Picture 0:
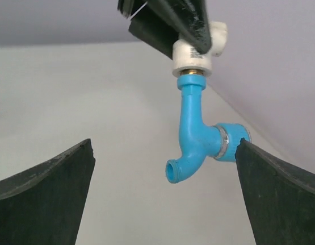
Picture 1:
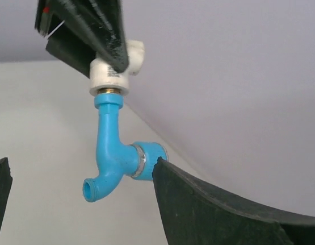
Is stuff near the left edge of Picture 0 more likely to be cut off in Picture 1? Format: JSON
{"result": "yes"}
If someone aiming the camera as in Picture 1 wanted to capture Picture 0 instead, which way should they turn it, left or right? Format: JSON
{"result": "left"}
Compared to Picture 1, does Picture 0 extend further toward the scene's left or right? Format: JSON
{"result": "left"}
